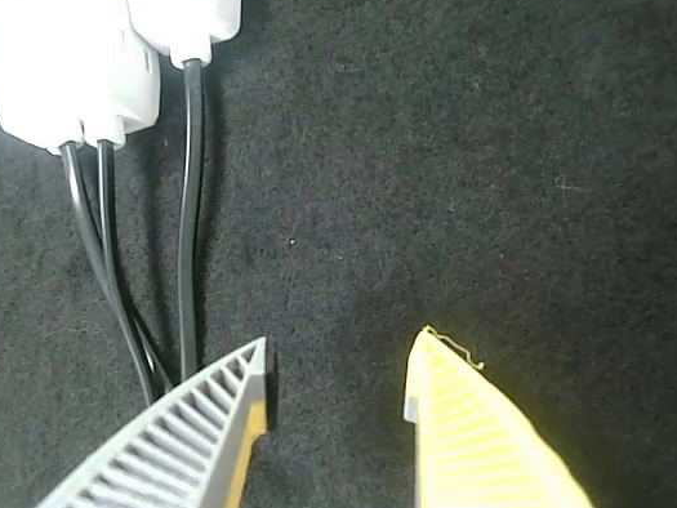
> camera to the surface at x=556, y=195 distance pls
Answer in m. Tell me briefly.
The camera is 0.143m from the surface at x=556, y=195.
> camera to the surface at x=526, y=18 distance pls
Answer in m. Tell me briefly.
The camera is 0.152m from the surface at x=526, y=18.
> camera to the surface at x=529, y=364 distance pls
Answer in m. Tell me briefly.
The camera is 0.138m from the surface at x=529, y=364.
